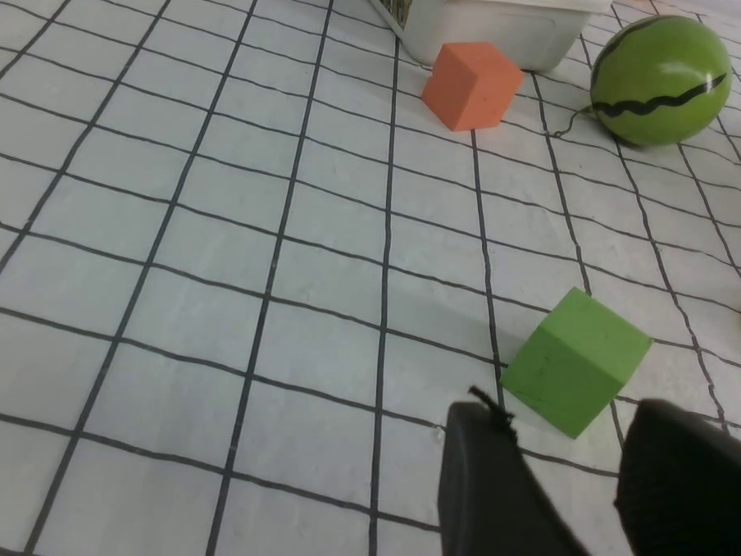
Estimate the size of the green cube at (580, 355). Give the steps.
Real size ≈ 4.8 cm
Edge pixels: (537, 413), (613, 312)
Size in the image = √((613 - 537)² + (413 - 312)²) = 126 px
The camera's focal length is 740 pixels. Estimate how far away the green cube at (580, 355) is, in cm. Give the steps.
Distance from the camera = focal length · real size / size in the image = 740 · 4.8 / 126 = 28.2 cm
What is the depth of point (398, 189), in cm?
37.1
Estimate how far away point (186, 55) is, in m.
0.414
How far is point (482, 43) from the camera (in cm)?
42.6
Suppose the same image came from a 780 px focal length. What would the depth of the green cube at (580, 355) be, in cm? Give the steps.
Distance from the camera = focal length · real size / size in the image = 780 · 4.8 / 126 = 29.7 cm
